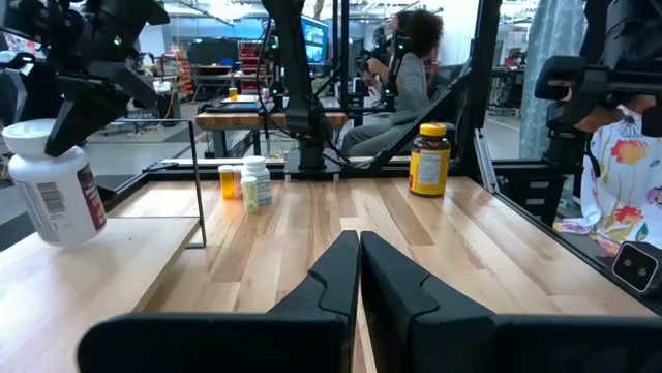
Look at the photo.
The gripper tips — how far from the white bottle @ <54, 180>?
About 0.388 m from the white bottle @ <54, 180>.
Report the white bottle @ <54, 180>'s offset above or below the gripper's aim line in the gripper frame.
Move the gripper 0.056 m down.
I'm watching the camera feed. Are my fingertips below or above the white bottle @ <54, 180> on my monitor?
The fingertips appear below the white bottle @ <54, 180> in the picture.
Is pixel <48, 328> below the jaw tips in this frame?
Yes.
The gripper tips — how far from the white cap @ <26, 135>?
About 0.410 m from the white cap @ <26, 135>.
